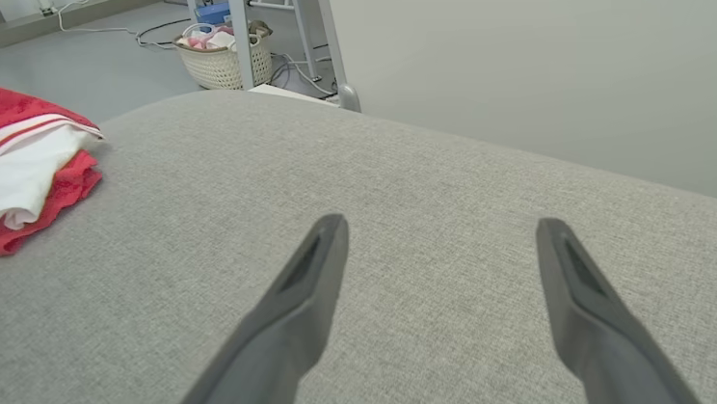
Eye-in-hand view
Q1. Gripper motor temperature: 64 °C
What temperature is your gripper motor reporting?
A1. My gripper motor is reporting 64 °C.

Q2. How far away does the point at (641, 381) sit from the point where this was shot? Give it in inches. Format: JSON
A2. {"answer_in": 2.5}

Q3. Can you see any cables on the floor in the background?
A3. Yes, there are cables on the floor in the background.

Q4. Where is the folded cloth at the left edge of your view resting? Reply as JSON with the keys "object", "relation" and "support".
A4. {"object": "red and white cloth", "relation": "on", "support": "grey fabric surface"}

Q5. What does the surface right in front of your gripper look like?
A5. It is a flat, grey surface with a woven, fabric-like texture.

